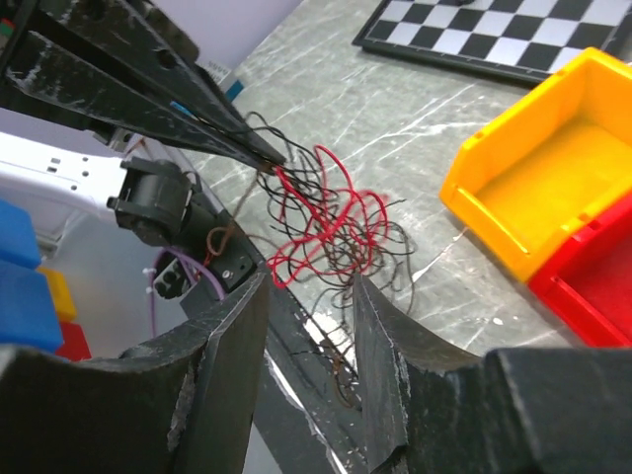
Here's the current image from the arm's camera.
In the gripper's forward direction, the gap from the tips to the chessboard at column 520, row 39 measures 0.375 metres.
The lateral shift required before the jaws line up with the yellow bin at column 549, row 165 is 0.234 metres right.
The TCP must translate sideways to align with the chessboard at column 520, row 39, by 0.229 metres right.
